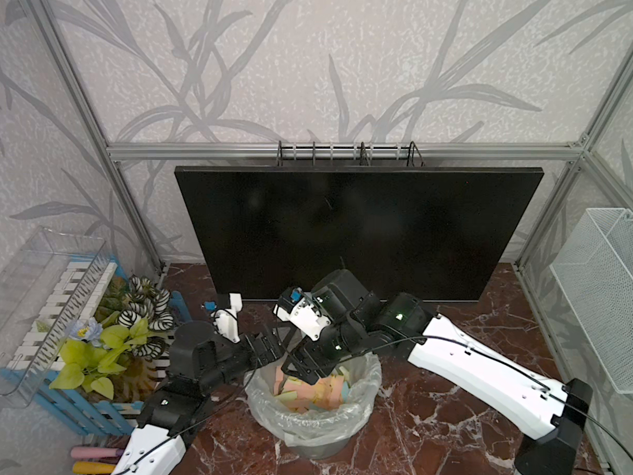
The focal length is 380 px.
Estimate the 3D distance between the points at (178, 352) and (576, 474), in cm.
86.3
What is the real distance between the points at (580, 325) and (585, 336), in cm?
2.6
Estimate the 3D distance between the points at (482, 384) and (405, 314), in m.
0.125
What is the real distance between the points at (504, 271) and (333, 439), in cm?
83.6
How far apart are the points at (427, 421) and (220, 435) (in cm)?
48.4
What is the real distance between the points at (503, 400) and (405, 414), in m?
0.481
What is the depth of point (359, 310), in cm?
53.7
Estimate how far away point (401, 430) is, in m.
0.889
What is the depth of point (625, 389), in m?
0.726
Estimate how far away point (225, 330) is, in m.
0.662
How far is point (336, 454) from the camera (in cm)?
85.0
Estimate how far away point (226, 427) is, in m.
0.891
